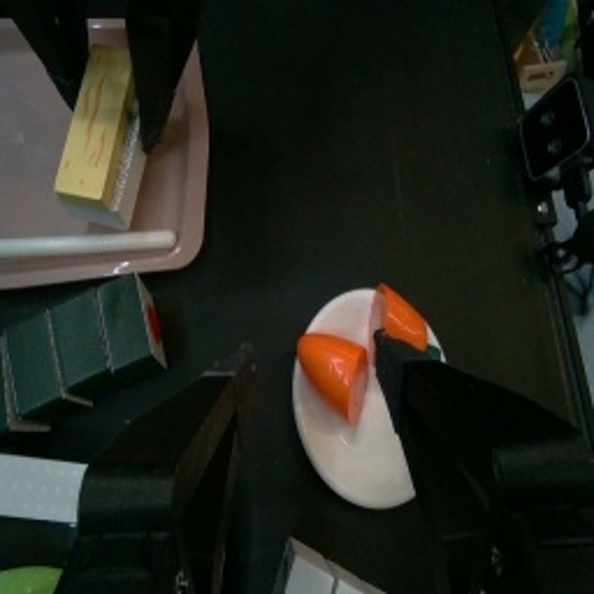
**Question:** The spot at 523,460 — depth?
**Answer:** approximately 0.071 m

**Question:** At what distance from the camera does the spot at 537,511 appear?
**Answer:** approximately 0.070 m

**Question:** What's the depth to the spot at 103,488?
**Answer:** approximately 0.071 m

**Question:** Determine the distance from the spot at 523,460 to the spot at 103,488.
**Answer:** approximately 0.083 m

